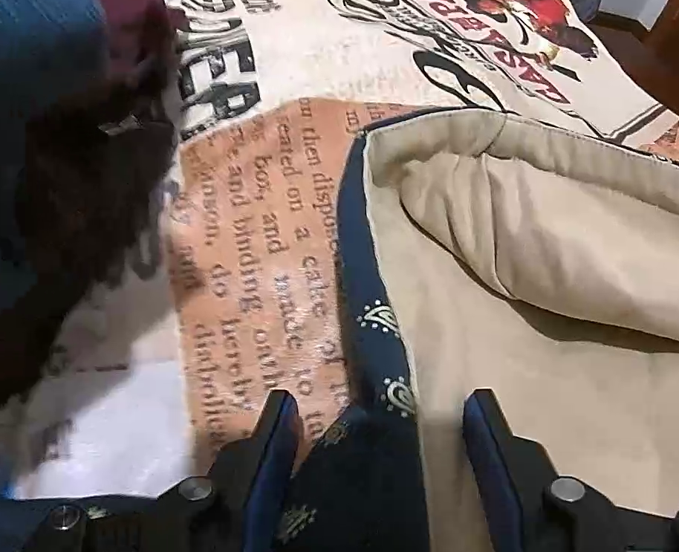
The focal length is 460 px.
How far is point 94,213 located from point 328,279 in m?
0.084

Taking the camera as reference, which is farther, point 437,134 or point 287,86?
point 287,86

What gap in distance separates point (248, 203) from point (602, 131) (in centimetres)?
26.9

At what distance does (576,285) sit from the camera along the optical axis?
0.428 ft

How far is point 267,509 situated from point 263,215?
4.43 inches

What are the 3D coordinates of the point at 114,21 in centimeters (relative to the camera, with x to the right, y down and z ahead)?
(-7.9, -8.6, 12.4)

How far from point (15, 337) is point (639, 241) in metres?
0.207

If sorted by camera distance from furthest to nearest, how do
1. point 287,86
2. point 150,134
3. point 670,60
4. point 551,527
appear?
1. point 670,60
2. point 287,86
3. point 150,134
4. point 551,527

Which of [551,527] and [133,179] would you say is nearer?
[551,527]

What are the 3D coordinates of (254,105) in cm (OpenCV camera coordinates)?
(-3.9, -7.6, 19.3)

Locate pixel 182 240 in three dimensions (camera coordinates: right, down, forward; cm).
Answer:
(-5.8, -1.3, 16.2)

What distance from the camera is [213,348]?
5.83 inches

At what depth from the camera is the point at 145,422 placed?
0.133 metres

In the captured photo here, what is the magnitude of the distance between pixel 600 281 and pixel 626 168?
0.048 m

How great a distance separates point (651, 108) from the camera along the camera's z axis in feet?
1.055

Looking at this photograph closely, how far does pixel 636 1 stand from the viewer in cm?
141.2

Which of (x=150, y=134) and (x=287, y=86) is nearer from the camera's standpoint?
(x=150, y=134)

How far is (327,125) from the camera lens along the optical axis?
0.189 metres

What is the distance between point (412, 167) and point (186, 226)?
85mm

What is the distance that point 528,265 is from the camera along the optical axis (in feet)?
0.448

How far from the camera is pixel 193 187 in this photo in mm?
173

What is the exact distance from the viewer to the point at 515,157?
0.157 m

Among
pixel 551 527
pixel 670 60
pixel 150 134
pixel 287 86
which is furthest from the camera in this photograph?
pixel 670 60
